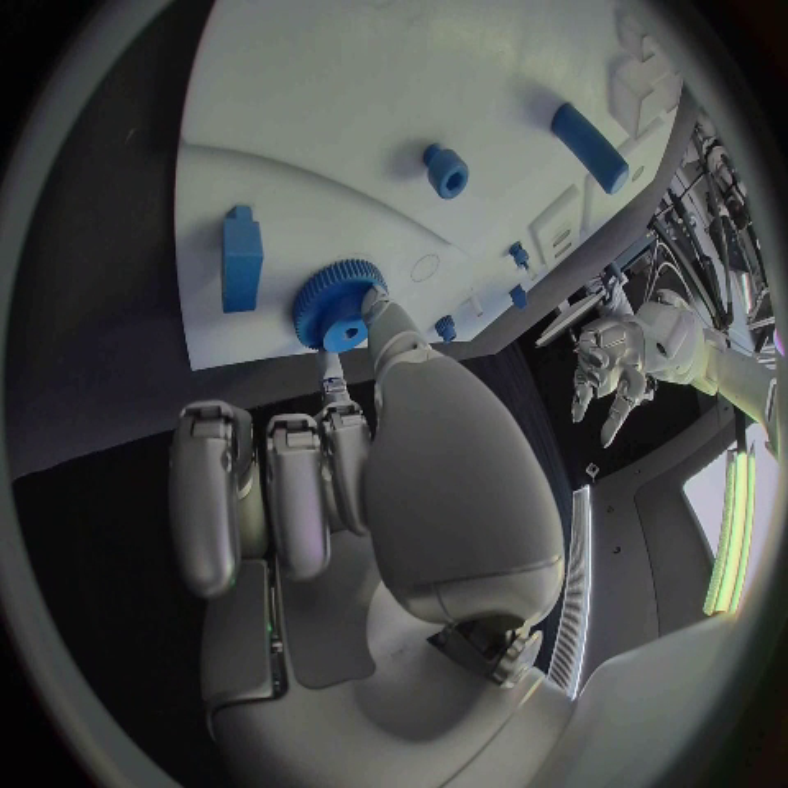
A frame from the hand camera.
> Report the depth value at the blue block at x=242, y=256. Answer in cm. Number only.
5.5
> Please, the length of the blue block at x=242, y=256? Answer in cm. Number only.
3.2
